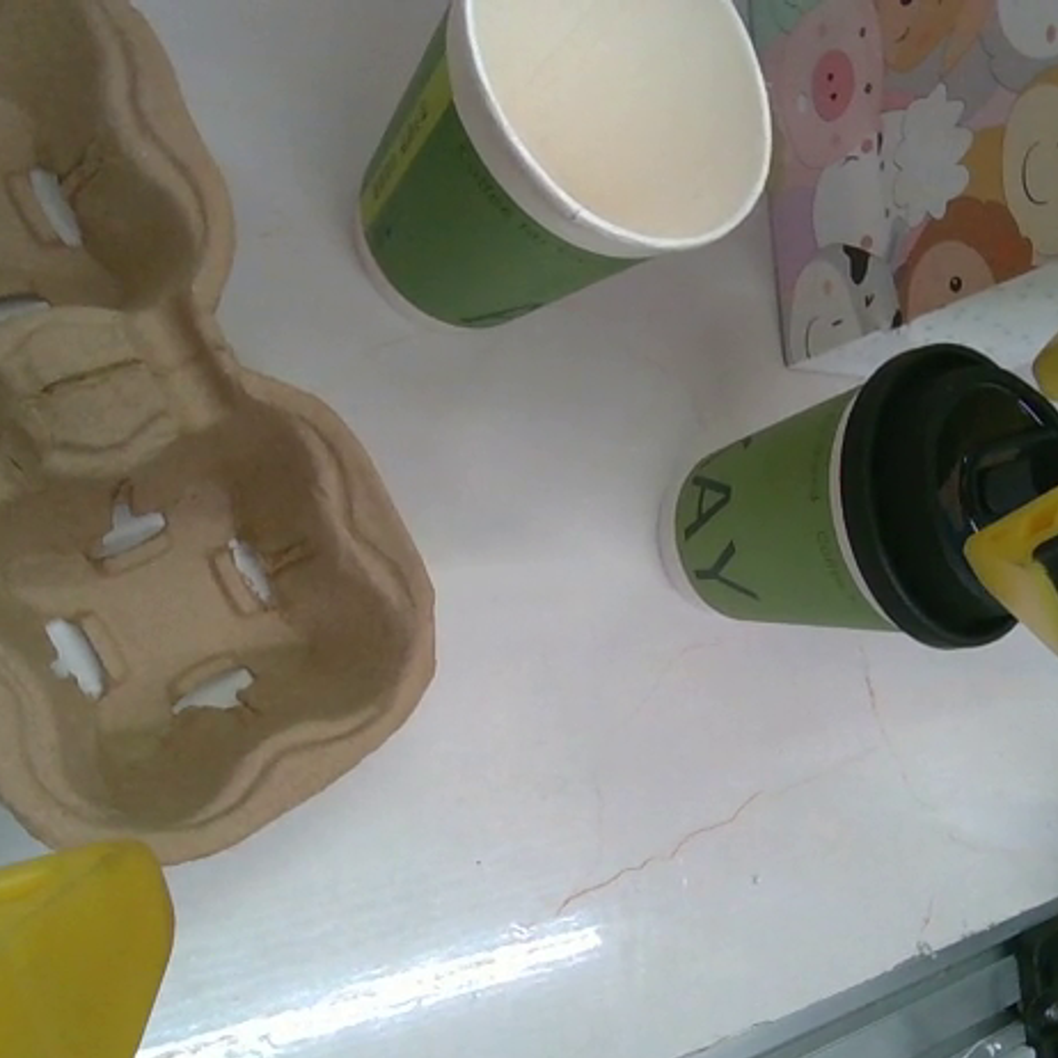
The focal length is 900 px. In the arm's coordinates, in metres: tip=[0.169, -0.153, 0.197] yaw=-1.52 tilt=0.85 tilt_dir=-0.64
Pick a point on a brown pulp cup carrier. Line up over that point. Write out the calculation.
Brown pulp cup carrier: pixel (166, 589)
Where the gripper would land: (260, 786)
Gap right in the image ≈ -0.016 m
Gap up in the image ≈ 0.050 m
Image right, in the arm's axes = (cos(yaw), sin(yaw)) = (cos(-1.52), sin(-1.52)) = (0.051, -0.999)
Image up, in the arm's axes = (-sin(yaw), cos(yaw)) = (0.999, 0.051)
Move = gap right × image right + gap up × image up = -0.016 × (0.051, -0.999) + 0.050 × (0.999, 0.051) = (0.049, 0.019) m
Target = tip + move = (0.169, -0.153) + (0.049, 0.019) = (0.218, -0.134) m
Distance to move = √(0.049² + 0.019²) = 0.053 m
Lined up before moving (within 0.02 m)? 0.053 ≥ 0.02, so no
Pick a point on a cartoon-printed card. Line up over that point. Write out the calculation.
Cartoon-printed card: pixel (969, 138)
Where the gripper would land: (260, 786)
Gap right in the image ≈ 0.209 m
Gap up in the image ≈ 0.207 m
Image right, in the arm's axes = (cos(yaw), sin(yaw)) = (cos(-1.52), sin(-1.52)) = (0.051, -0.999)
Image up, in the arm's axes = (-sin(yaw), cos(yaw)) = (0.999, 0.051)
Move = gap right × image right + gap up × image up = 0.209 × (0.051, -0.999) + 0.207 × (0.999, 0.051) = (0.217, -0.198) m
Target = tip + move = (0.169, -0.153) + (0.217, -0.198) = (0.386, -0.351) m
Distance to move = √(0.217² + (-0.198)²) = 0.294 m
Lined up before moving (within 0.02 m)? 0.294 ≥ 0.02, so no
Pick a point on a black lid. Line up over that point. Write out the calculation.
Black lid: pixel (958, 445)
Where the gripper would land: (260, 786)
Gap right in the image ≈ 0.159 m
Gap up in the image ≈ 0.085 m
Image right, in the arm's axes = (cos(yaw), sin(yaw)) = (cos(-1.52), sin(-1.52)) = (0.051, -0.999)
Image up, in the arm's axes = (-sin(yaw), cos(yaw)) = (0.999, 0.051)
Move = gap right × image right + gap up × image up = 0.159 × (0.051, -0.999) + 0.085 × (0.999, 0.051) = (0.093, -0.155) m
Target = tip + move = (0.169, -0.153) + (0.093, -0.155) = (0.262, -0.308) m
Distance to move = √(0.093² + (-0.155)²) = 0.181 m
Lined up before moving (within 0.02 m)? 0.181 ≥ 0.02, so no
